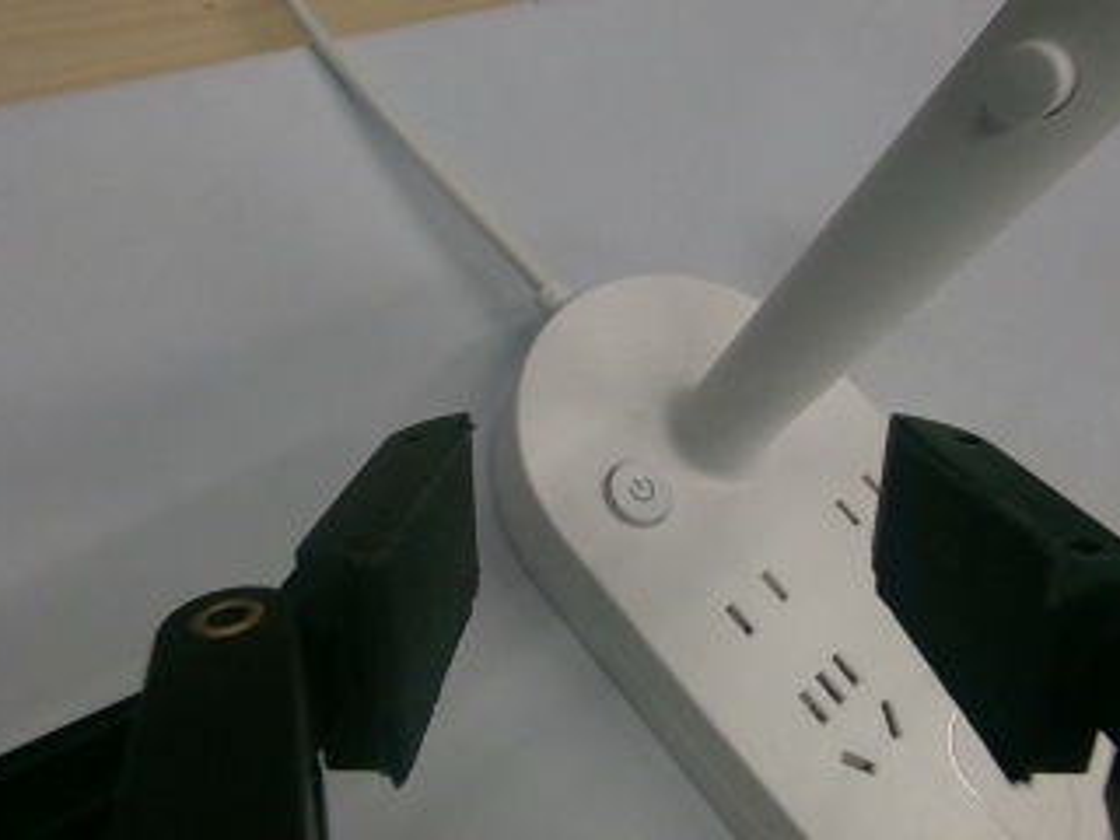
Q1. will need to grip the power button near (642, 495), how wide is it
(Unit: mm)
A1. It measures about 16 mm.

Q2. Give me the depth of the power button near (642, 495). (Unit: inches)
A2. About 6.8 in.

